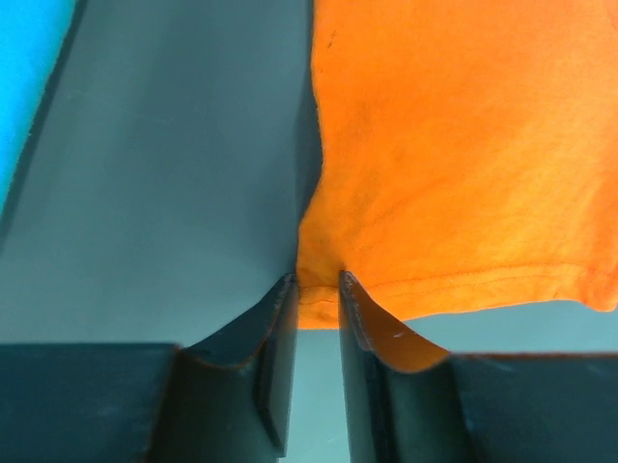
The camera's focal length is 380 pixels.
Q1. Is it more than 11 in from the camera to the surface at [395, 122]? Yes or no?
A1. No.

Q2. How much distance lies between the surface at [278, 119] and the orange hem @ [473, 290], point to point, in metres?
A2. Looks like 0.117 m.

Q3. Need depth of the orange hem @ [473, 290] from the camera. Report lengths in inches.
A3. Its depth is about 6.8 in.

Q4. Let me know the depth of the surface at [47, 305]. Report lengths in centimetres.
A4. 13.2 cm or so.

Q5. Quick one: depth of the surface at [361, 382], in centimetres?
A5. About 6.5 cm from the camera.

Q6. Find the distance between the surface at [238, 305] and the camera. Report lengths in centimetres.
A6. Maybe 15.0 cm.

